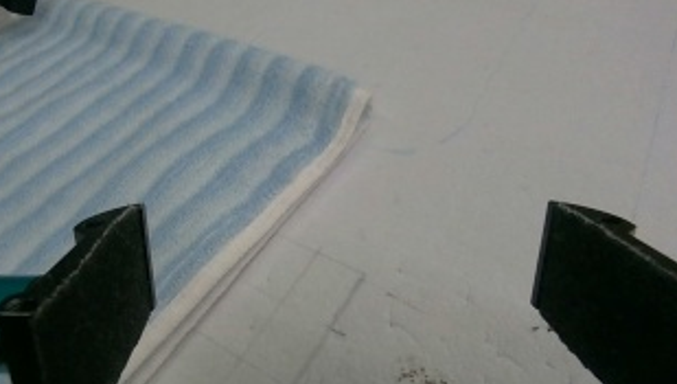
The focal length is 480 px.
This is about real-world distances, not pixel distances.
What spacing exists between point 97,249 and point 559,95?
22.1cm

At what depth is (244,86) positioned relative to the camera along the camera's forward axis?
24.6cm

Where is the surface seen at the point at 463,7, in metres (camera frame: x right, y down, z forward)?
(0.073, -0.109, 0.293)

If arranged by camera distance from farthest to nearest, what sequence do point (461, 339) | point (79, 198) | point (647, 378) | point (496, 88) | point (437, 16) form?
1. point (437, 16)
2. point (496, 88)
3. point (79, 198)
4. point (461, 339)
5. point (647, 378)

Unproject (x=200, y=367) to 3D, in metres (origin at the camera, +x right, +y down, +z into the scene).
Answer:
(-0.045, 0.057, 0.149)

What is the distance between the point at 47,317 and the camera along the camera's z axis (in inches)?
2.39

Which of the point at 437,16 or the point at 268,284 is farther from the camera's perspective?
the point at 437,16

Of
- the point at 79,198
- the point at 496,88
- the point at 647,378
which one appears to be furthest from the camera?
the point at 496,88

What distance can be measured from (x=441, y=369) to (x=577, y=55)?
0.609ft

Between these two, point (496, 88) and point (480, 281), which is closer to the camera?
point (480, 281)

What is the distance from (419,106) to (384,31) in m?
0.069

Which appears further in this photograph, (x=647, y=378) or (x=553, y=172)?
(x=553, y=172)

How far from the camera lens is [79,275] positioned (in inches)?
2.73

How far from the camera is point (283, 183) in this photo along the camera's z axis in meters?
0.202

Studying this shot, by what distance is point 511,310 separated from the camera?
0.526 feet

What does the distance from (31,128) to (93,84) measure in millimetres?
43

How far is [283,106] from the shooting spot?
234 millimetres

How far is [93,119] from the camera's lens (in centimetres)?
23.6

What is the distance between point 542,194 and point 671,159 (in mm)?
57

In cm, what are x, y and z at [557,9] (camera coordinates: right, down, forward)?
(12.3, -10.3, 28.6)

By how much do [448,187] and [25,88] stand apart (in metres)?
0.239

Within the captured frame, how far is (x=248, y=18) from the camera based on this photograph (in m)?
0.298

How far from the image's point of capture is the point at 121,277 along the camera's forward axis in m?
0.083
